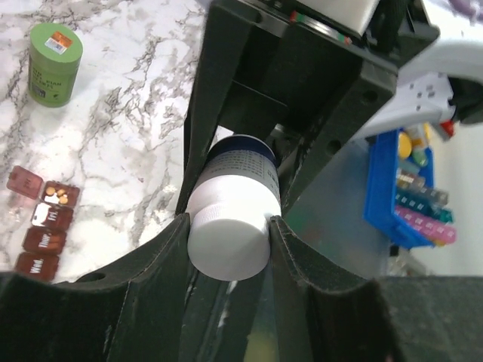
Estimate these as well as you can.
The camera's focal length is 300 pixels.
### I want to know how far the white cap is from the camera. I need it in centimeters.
about 13.4 centimeters

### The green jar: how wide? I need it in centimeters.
about 5.2 centimeters

